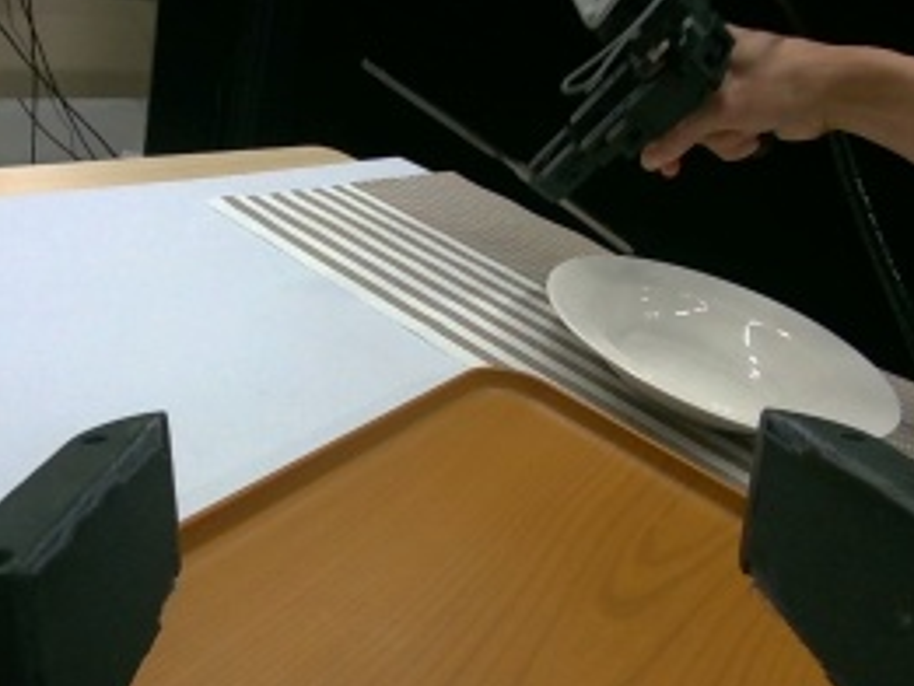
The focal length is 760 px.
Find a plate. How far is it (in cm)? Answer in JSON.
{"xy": [719, 355], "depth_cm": 48.7}
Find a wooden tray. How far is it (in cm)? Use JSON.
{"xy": [478, 638], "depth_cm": 26.0}
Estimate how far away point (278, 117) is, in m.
1.251
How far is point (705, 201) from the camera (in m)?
0.864
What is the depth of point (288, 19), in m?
1.181
